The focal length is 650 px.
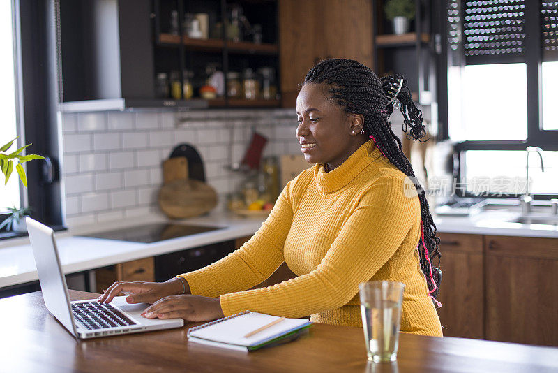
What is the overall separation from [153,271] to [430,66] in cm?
213

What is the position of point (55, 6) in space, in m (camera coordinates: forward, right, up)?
(3.29, -1.12, 0.90)

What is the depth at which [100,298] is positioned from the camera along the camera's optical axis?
182cm

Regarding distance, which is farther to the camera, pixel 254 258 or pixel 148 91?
pixel 148 91

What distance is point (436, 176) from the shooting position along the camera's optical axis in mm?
4008

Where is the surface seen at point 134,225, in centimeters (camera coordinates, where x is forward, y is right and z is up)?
(365, -80, -22)

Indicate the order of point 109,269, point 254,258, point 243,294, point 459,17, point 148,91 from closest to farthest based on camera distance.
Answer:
point 243,294 → point 254,258 → point 109,269 → point 148,91 → point 459,17

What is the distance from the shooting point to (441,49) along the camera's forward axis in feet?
13.5

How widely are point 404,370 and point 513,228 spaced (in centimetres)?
224

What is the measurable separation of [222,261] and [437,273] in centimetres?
69

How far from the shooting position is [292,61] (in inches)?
165

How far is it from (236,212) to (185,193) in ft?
1.19

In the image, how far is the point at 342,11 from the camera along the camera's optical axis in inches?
158

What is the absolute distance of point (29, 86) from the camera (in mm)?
3309

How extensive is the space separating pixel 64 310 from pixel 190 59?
2.74m

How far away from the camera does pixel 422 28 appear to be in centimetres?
398

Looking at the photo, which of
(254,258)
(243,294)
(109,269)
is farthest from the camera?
(109,269)

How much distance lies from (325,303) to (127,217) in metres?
2.31

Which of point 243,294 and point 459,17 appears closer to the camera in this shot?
point 243,294

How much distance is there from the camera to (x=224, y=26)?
3893 mm

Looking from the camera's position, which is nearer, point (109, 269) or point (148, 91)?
point (109, 269)

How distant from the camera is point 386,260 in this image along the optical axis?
1.70 metres

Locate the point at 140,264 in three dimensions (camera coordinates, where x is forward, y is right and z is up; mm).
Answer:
(2988, -633, -356)
